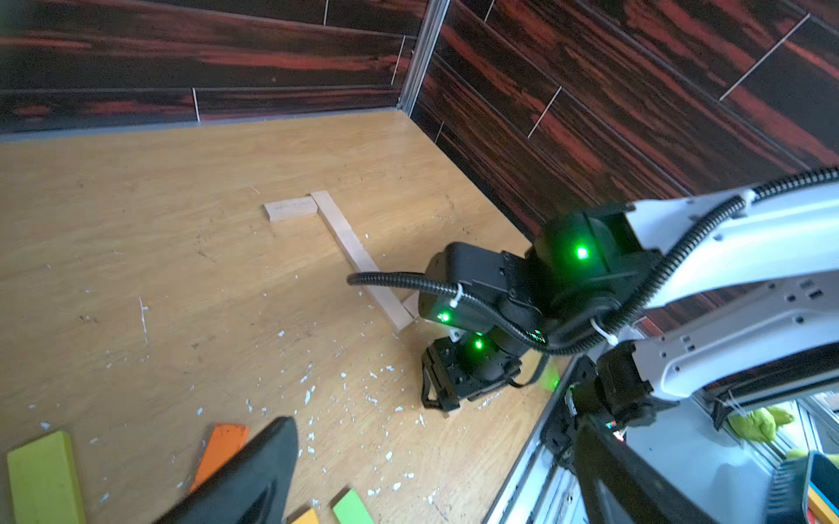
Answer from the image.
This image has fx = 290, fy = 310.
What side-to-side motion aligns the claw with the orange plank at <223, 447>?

left by 0.195 metres

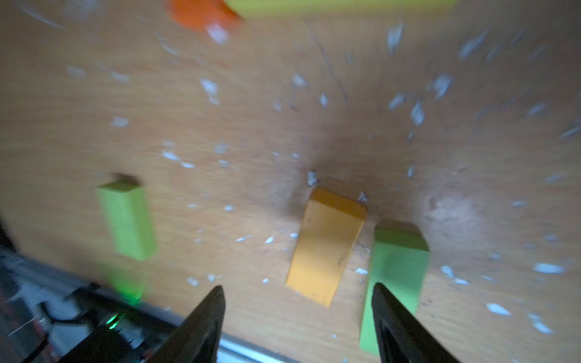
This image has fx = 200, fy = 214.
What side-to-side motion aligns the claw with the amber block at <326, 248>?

right by 0.017 metres

